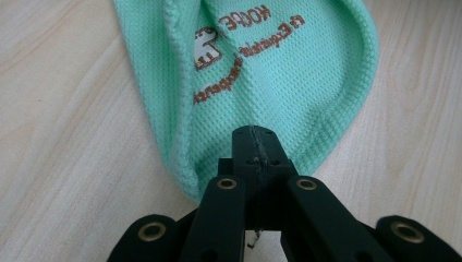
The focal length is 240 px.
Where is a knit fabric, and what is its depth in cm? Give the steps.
Pixel: (243, 62)
Edge pixels: (144, 100), (363, 100)
Size in pixels = 363 - 144 = 219 px
Physical size ≈ 11.3 cm
Depth = focal length * physical size / size in pixels = 240 * 11.3 / 219 = 12.4 cm
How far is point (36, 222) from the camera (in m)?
0.096
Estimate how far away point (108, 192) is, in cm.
10.3
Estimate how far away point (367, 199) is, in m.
0.117
